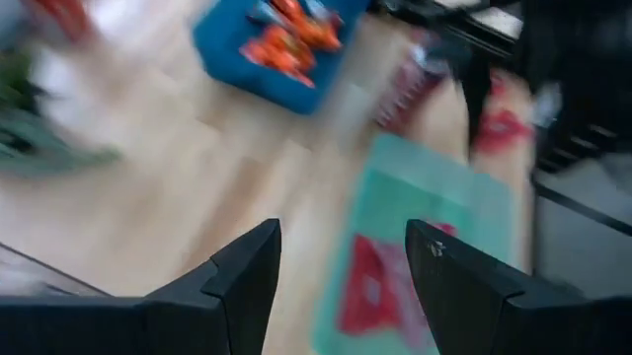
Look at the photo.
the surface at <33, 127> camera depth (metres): 0.305
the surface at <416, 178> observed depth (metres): 0.439
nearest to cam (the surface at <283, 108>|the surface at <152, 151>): surface at <152, 151>
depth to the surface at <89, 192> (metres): 0.346
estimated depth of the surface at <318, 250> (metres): 0.375
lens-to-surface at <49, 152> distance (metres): 0.331
